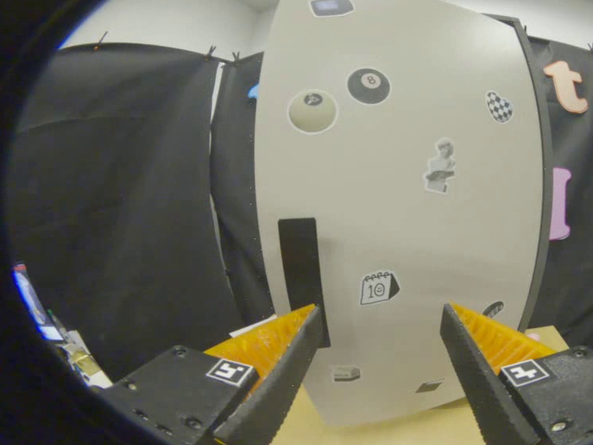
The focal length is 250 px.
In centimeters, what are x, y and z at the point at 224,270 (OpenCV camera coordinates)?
(-35.3, 25.3, 115.2)

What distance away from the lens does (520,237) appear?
0.244 meters

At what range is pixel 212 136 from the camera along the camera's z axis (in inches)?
43.50

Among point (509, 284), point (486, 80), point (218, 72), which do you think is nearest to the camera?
point (486, 80)

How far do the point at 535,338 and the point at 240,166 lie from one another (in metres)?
1.402

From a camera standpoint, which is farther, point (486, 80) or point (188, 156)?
point (188, 156)

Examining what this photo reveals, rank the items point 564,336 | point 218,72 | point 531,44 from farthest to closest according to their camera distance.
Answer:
point 218,72 > point 564,336 > point 531,44

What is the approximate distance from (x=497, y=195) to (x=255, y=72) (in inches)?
47.68

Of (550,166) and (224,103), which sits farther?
(224,103)

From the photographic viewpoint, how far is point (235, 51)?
106.8cm

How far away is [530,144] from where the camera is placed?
0.215m

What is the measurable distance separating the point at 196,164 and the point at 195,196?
16.1 centimetres

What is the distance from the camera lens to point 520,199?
0.765ft

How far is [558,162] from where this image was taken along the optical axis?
1.620ft

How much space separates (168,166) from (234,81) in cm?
57.3

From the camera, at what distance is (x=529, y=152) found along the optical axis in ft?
0.714

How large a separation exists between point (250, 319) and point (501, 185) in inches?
49.05

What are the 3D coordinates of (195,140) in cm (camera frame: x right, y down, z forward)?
(-48.8, -40.0, 104.1)

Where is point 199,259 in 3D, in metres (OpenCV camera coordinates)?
(-0.444, 0.185, 1.068)

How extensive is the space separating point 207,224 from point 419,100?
1045 mm

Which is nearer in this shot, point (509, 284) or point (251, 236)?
point (509, 284)

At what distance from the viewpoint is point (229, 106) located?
3.528 ft

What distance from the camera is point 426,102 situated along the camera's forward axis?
219 millimetres
